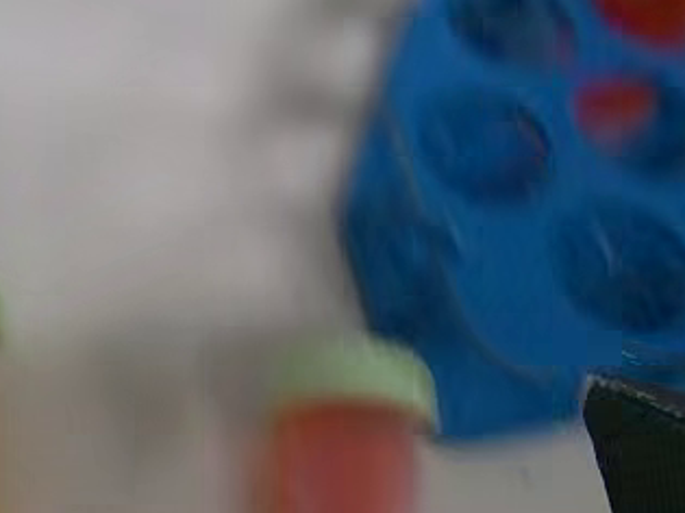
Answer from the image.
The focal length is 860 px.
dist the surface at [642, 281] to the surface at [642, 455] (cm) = 9.6
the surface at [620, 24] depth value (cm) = 21.0
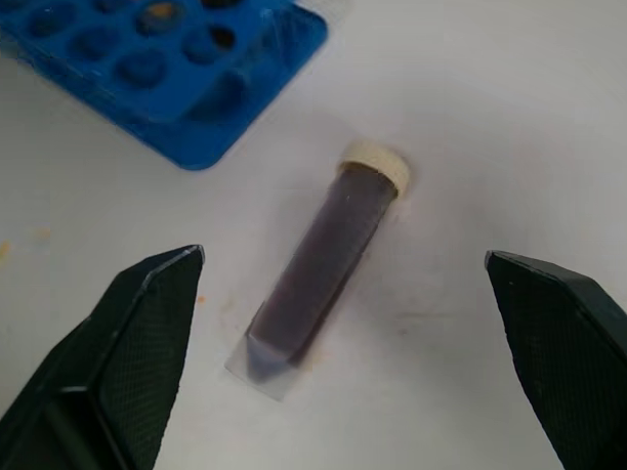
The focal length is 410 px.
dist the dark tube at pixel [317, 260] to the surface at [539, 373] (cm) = 11.3
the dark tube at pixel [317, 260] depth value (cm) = 18.3
